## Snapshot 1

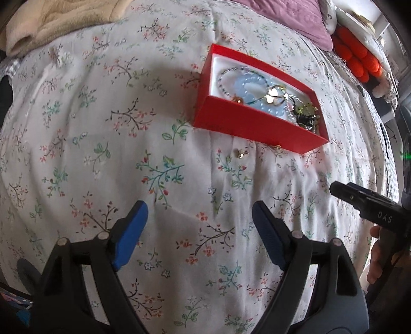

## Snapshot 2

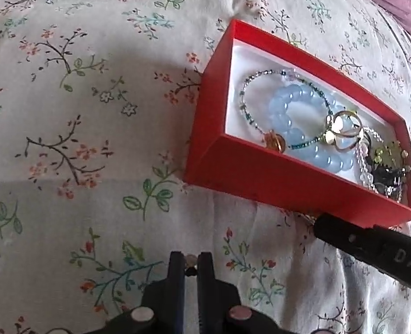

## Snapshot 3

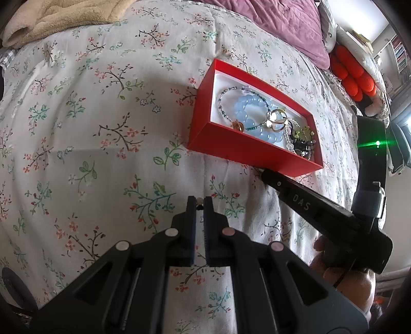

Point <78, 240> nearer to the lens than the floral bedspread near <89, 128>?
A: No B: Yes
B
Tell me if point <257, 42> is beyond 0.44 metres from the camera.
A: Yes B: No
B
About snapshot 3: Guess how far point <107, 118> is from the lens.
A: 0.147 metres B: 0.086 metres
A
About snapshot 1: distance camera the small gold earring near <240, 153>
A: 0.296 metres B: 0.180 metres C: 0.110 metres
B
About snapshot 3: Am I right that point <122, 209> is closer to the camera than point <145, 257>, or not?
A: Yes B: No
B
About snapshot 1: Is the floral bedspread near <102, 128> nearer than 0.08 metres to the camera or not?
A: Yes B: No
B
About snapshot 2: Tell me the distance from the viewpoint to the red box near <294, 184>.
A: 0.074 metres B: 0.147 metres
B
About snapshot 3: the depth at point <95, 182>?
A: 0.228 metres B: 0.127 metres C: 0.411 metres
B
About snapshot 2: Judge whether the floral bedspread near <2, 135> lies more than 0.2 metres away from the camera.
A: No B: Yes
A
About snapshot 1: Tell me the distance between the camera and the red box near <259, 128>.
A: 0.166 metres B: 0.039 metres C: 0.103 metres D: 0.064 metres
A
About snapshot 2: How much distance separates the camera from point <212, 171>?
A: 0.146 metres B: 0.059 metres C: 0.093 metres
A
